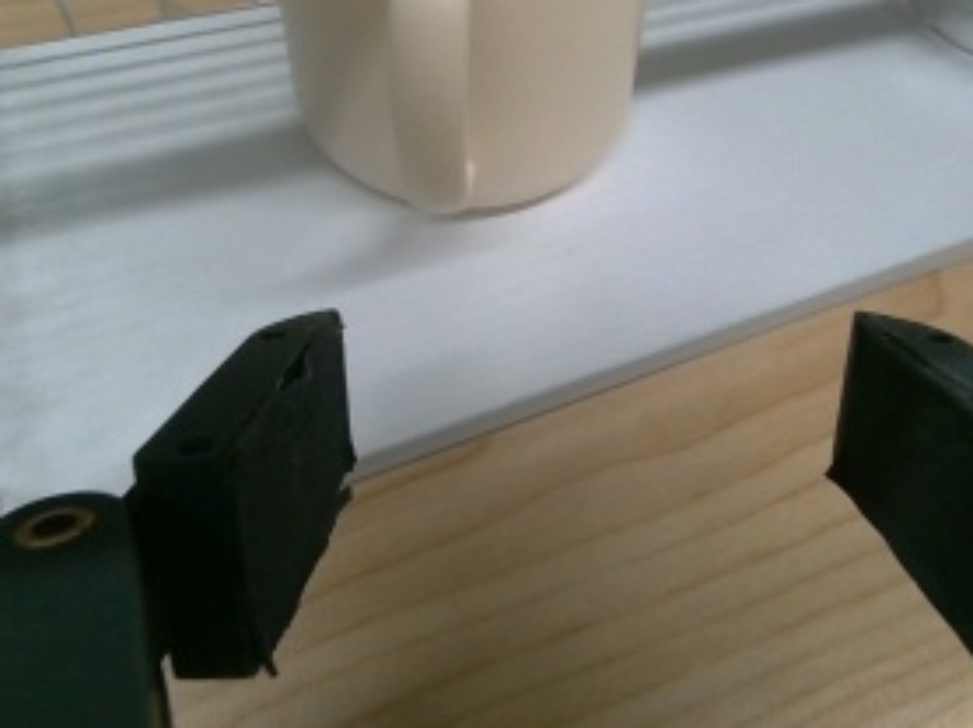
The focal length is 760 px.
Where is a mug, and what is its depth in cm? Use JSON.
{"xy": [463, 1], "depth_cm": 11.2}
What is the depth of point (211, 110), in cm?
19.8
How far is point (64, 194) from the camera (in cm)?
17.8
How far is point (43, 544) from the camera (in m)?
0.06
